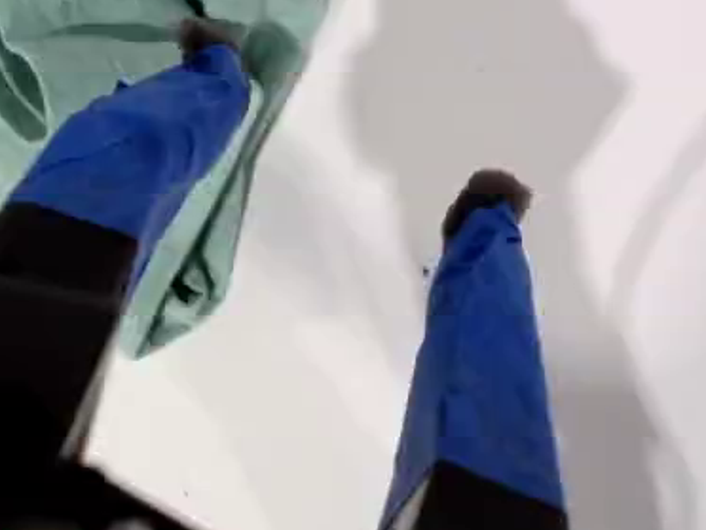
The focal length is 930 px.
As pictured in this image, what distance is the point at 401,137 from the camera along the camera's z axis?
28.4 centimetres

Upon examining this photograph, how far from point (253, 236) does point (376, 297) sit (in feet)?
0.154

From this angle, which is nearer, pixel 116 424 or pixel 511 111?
pixel 511 111

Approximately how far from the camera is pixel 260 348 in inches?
13.11

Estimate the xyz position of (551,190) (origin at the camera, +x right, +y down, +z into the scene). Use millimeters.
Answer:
(58, -22, 269)

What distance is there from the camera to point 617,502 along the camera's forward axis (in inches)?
11.49

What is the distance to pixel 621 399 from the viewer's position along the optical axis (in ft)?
0.918

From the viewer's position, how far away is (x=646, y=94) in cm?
24.9

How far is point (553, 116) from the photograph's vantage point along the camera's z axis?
262 millimetres

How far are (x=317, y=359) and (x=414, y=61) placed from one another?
110 millimetres

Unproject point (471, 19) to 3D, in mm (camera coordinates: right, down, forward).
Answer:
(34, -70, 263)

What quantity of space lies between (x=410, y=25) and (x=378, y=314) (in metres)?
0.094

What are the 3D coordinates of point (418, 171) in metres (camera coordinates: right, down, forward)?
(0.020, -0.029, 0.285)

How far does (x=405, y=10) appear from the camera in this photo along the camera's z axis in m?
0.271

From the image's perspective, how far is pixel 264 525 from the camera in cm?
35.7

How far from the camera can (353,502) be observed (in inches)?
13.26

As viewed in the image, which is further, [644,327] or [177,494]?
[177,494]

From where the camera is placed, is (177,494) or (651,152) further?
(177,494)

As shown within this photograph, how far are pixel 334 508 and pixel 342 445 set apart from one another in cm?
2.7

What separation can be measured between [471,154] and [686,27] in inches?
2.79

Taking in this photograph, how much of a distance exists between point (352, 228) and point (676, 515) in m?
0.137
